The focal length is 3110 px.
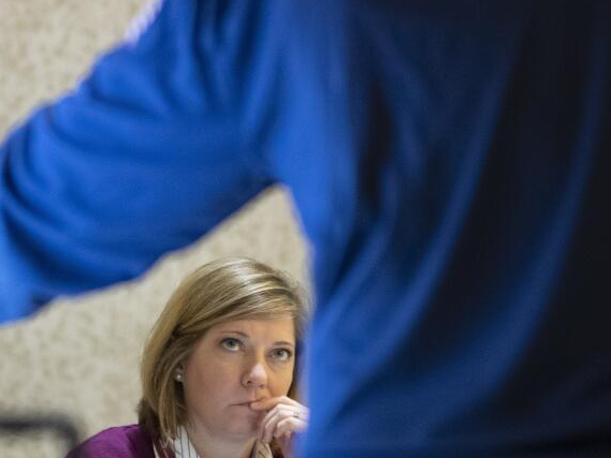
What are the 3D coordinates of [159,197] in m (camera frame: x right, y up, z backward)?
(-0.10, 0.02, -2.10)

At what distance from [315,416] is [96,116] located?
392 mm

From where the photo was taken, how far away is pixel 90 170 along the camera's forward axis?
6.85 ft

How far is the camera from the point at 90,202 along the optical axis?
211 centimetres

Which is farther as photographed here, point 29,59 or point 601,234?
point 29,59

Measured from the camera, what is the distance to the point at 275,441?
230 inches

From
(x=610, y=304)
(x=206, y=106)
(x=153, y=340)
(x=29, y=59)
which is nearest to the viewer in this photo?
(x=610, y=304)

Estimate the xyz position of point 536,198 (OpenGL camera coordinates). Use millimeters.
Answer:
(116, 15, -1562)

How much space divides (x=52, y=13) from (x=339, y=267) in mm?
7369

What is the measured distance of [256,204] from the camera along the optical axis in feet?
30.3

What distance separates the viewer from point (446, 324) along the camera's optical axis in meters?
1.59

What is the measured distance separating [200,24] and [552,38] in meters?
0.40

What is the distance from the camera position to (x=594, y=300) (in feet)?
5.01

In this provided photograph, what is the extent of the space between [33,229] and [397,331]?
1.93ft

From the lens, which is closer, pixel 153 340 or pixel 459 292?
pixel 459 292

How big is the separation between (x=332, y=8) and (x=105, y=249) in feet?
1.74

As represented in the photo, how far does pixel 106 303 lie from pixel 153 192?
6884 mm

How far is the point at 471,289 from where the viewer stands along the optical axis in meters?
1.58

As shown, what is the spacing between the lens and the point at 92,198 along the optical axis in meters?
2.11

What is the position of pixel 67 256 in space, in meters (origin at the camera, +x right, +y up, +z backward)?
(-0.17, -0.02, -2.17)

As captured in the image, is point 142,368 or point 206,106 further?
point 142,368

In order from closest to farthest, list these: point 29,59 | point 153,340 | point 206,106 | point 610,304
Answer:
point 610,304 → point 206,106 → point 153,340 → point 29,59

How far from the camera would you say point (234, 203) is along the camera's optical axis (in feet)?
6.99
